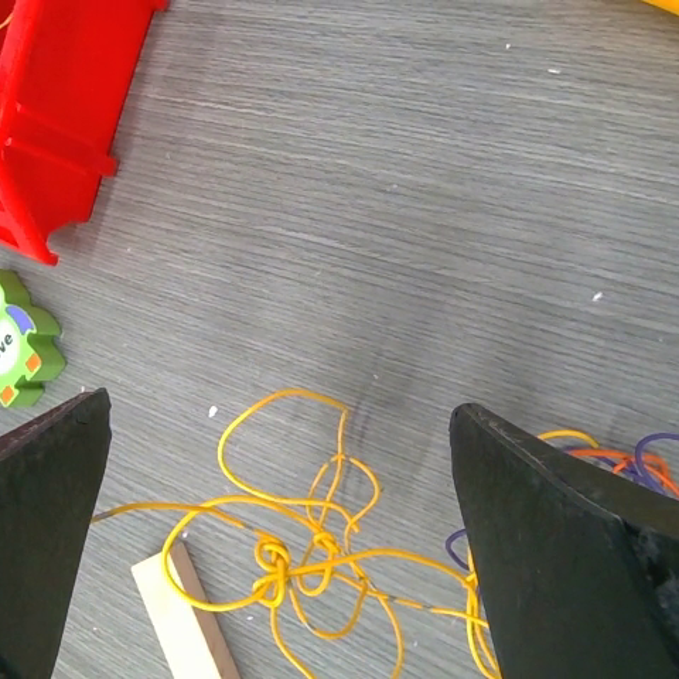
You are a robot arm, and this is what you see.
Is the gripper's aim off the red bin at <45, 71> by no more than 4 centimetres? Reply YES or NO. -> NO
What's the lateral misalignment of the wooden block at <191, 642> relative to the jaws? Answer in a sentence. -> The side offset from the fingertips to the wooden block at <191, 642> works out to 4.2 centimetres to the left.
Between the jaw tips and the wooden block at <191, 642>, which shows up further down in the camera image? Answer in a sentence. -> In the camera image, the wooden block at <191, 642> appears further down.
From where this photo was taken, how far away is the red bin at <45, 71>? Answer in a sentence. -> The distance between the lens and the red bin at <45, 71> is 26.5 centimetres.
